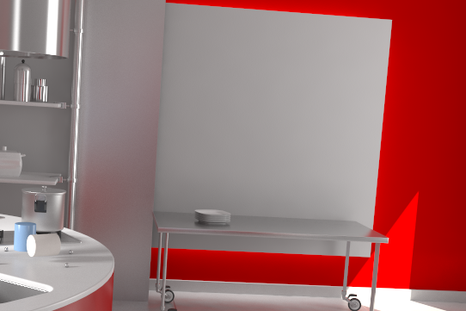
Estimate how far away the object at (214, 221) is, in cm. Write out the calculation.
Endpoints: (194, 221), (230, 219)
Real size ≈ 24.5 cm
Size in the image = sqrt((230 - 194)^2 + (221 - 219)^2) = 36 px
Focal length ≈ 760 px
Distance = focal length * real size / size in the image = 760 * 24.5 / 36 = 517.2 cm
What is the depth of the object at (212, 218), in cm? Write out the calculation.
Endpoints: (195, 220), (230, 219)
Real size ≈ 24.3 cm
Size in the image = sqrt((230 - 195)^2 + (220 - 219)^2) = 35 px
Distance = focal length * real size / size in the image = 760 * 24.3 / 35 = 527.7 cm
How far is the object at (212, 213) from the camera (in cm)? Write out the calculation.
Endpoints: (194, 212), (230, 213)
Real size ≈ 24.4 cm
Size in the image = sqrt((230 - 194)^2 + (213 - 212)^2) = 36 px
Distance = focal length * real size / size in the image = 760 * 24.4 / 36 = 515.1 cm
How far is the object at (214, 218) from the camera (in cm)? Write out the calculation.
Endpoints: (194, 218), (230, 218)
Real size ≈ 24.6 cm
Size in the image = 230 - 194 = 36 px
Distance = focal length * real size / size in the image = 760 * 24.6 / 36 = 519.3 cm
